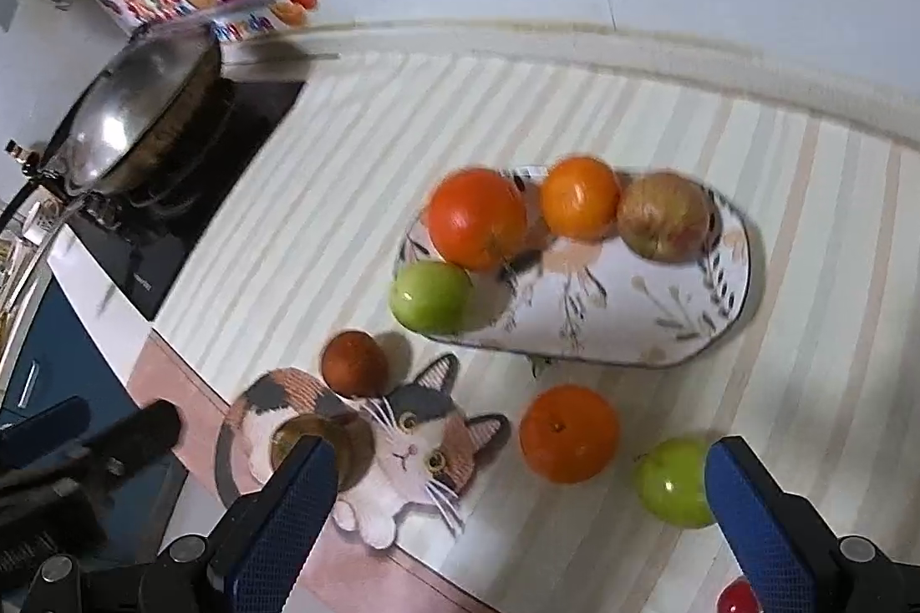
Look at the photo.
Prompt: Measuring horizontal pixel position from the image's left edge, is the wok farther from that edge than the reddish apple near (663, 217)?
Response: no

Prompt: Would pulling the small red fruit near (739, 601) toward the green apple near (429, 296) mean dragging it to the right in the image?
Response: no

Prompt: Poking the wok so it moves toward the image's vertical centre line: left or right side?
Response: left

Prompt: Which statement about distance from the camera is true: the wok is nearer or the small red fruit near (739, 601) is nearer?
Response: the small red fruit is nearer

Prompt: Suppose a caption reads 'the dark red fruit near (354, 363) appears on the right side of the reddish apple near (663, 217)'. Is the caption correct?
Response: no

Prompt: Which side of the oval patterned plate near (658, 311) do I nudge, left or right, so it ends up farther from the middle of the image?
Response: left

